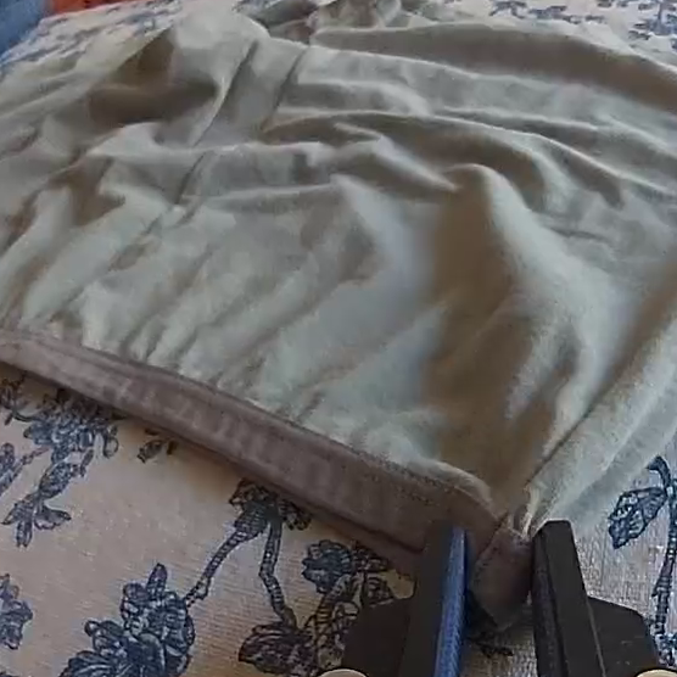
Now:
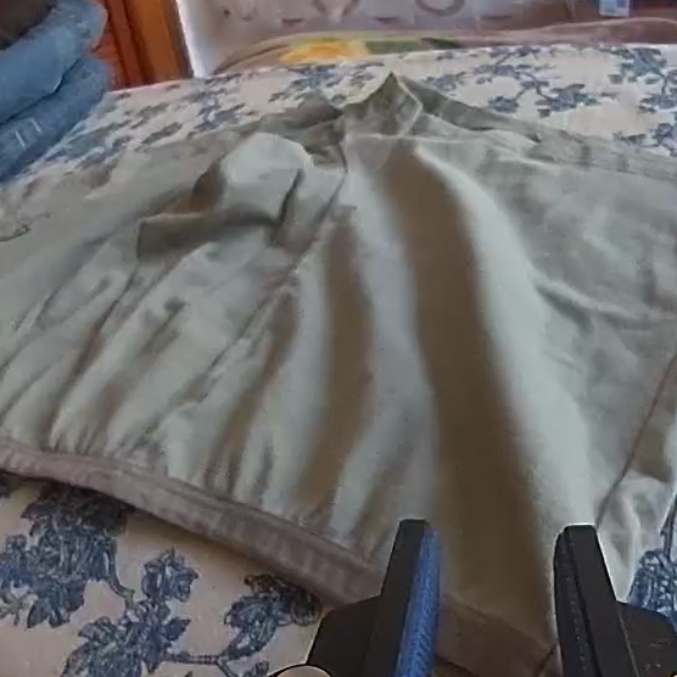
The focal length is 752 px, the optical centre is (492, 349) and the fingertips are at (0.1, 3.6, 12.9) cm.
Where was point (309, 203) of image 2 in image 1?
[265, 78]
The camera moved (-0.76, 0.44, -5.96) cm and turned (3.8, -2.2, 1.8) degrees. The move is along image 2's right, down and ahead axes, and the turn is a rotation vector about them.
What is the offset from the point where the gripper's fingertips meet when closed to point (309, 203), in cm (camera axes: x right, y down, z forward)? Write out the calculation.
Match in image 1: (265, 78)
Lens distortion: too large to triangulate
Estimated depth ~ 31.6 cm
Right of the camera ~ -7.9 cm
Down from the camera ~ -6.3 cm
From the fingertips = (right, down, depth) - fingertips = (-7.9, -6.3, 31.6) - (0.1, 3.6, 12.9) = (-8.0, -9.9, 18.7) cm
If I closed now, would that point be between the fingertips? no
